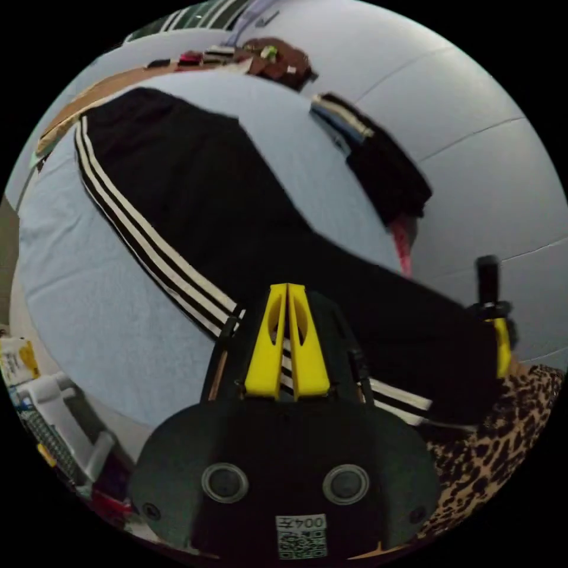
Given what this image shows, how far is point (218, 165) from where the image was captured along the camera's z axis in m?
0.222

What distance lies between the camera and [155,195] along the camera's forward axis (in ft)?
0.552
